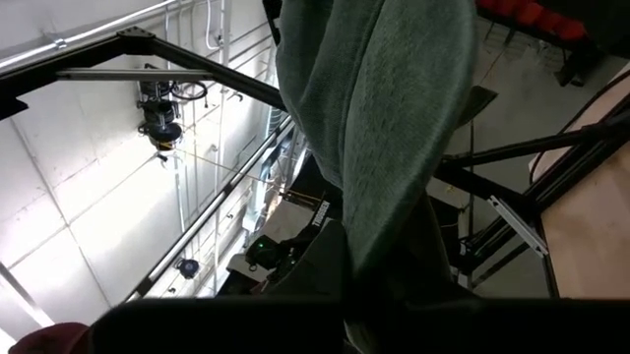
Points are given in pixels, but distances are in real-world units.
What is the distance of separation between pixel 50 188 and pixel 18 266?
632 millimetres

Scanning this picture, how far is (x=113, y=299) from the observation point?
11.509 ft

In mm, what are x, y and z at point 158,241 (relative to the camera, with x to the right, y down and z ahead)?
(-1929, 765, 3890)

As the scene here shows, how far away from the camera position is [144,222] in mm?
3478

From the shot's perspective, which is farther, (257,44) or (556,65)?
(257,44)

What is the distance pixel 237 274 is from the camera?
2222mm

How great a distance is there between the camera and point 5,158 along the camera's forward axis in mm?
1917

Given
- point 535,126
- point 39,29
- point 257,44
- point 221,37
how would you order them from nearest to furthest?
1. point 39,29
2. point 535,126
3. point 221,37
4. point 257,44

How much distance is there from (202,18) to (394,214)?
11.368ft

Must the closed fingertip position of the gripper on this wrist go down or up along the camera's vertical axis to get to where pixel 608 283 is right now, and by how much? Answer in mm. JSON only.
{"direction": "down", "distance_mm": 138}

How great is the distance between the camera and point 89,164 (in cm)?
249.5

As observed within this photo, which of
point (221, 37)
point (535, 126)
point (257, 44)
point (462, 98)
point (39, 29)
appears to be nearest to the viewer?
point (462, 98)

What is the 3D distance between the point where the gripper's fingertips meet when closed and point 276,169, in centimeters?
539.2

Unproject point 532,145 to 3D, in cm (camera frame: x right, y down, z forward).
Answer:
(42.3, -6.7, 62.0)

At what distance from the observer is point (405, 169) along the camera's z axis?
7.7 cm

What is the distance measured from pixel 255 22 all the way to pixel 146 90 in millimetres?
1761

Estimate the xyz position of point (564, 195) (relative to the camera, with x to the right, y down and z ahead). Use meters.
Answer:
(0.509, 0.033, 0.647)

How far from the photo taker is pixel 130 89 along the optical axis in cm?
257.0

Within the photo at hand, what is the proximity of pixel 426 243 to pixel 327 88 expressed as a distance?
6.6 centimetres

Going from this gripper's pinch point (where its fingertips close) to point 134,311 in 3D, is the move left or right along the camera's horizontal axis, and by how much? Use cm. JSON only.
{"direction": "left", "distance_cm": 3.1}

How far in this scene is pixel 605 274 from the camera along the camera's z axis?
48.2 centimetres

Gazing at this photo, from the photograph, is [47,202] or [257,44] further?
[257,44]

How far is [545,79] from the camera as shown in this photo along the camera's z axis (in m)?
2.775

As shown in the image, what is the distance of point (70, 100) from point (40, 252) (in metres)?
1.209

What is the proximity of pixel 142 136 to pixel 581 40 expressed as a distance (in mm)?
3531

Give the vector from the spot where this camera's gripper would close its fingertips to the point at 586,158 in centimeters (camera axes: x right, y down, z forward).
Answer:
(50.4, -5.7, 49.3)

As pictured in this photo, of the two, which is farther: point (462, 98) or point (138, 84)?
point (138, 84)
